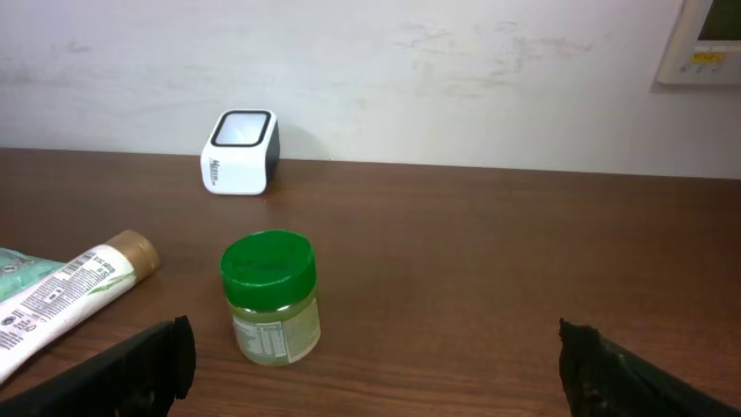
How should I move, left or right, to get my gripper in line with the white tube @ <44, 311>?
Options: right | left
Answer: left
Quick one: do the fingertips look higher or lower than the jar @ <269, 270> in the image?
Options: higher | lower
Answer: lower
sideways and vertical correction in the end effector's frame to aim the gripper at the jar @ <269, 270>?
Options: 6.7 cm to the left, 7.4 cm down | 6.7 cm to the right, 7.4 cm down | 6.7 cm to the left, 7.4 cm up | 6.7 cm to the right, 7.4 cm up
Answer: 6.7 cm to the left, 7.4 cm down
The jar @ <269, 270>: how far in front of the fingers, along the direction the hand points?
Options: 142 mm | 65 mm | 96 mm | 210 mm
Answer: 142 mm
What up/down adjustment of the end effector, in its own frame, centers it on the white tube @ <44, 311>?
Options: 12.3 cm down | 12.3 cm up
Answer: 12.3 cm down
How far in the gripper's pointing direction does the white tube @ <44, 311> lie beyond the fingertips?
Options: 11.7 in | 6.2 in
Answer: 6.2 in
